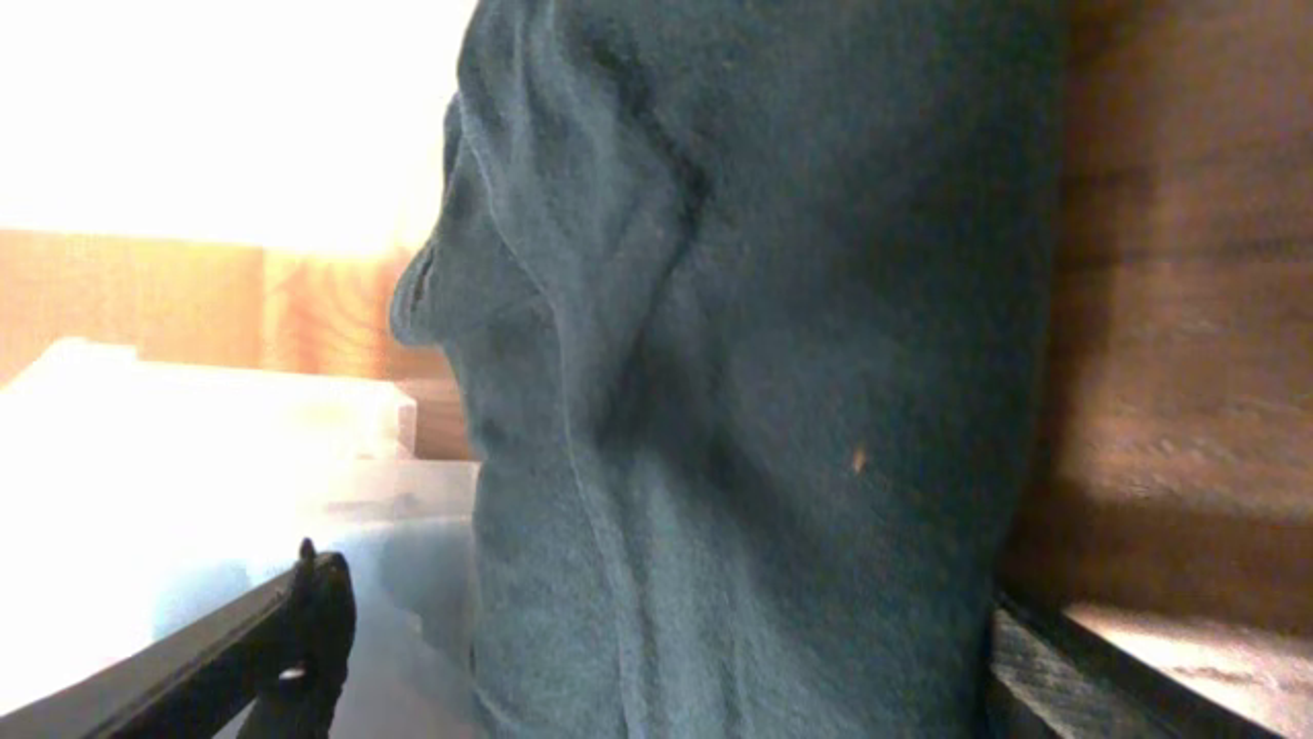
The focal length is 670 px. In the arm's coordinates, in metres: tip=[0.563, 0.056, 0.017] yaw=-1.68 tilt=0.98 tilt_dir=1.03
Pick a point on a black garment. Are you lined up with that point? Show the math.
Black garment: at (723, 288)
Where the gripper would land if lowered straight down: (708, 592)
Gap right in the picture ≈ -0.002 m
Gap up in the picture ≈ 0.046 m
Picture right, in the arm's axes = (cos(yaw), sin(yaw)) = (cos(-1.68), sin(-1.68)) = (-0.109, -0.994)
Picture up, in the arm's axes = (-sin(yaw), cos(yaw)) = (0.994, -0.109)
Move = gap right × picture right + gap up × picture up = -0.002 × (-0.109, -0.994) + 0.046 × (0.994, -0.109) = (0.046, -0.003) m
Goal = tip + move = (0.563, 0.056) + (0.046, -0.003) = (0.609, 0.053) m
Length of the move = √(0.046² + (-0.003)²) = 0.046 m
Lined up (within 0.02 m)? 0.046 ≥ 0.02, so no
